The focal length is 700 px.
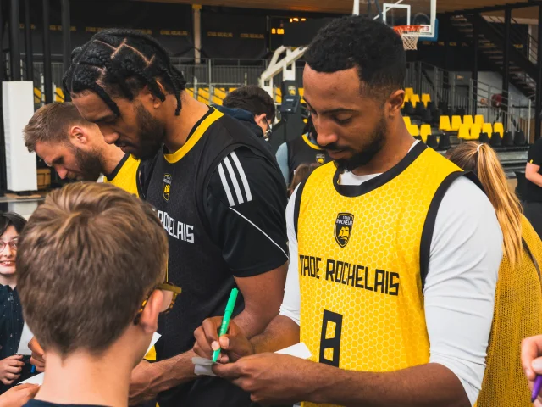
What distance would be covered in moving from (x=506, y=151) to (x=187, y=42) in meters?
8.24

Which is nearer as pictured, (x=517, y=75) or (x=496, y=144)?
(x=496, y=144)

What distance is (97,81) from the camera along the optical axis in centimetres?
209

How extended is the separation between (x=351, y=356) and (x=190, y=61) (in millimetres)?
16611

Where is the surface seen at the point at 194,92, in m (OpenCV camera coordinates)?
(-1.71, -2.47, 15.62)

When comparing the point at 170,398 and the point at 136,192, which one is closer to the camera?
the point at 170,398

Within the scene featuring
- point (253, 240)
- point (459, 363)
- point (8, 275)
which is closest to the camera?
point (459, 363)

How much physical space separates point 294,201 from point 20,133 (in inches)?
384

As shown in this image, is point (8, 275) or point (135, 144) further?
point (8, 275)

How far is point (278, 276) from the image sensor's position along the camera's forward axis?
205 cm

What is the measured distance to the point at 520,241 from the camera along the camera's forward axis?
2.34 m

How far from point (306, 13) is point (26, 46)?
402 inches

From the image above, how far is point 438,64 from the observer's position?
2186cm

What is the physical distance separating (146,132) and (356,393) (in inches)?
41.3

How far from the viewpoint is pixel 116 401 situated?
1.29 metres

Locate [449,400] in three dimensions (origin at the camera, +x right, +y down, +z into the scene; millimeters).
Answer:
(385, 426, 1512)

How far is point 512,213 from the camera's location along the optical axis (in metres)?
2.38

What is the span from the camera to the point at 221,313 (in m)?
2.12

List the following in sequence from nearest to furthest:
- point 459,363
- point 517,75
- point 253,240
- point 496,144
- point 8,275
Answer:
point 459,363
point 253,240
point 8,275
point 496,144
point 517,75

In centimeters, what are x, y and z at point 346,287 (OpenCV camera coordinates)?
(18, 20, 168)

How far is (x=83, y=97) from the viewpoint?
6.91 feet

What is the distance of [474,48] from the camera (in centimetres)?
2070

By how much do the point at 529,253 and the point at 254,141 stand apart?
1.03 m
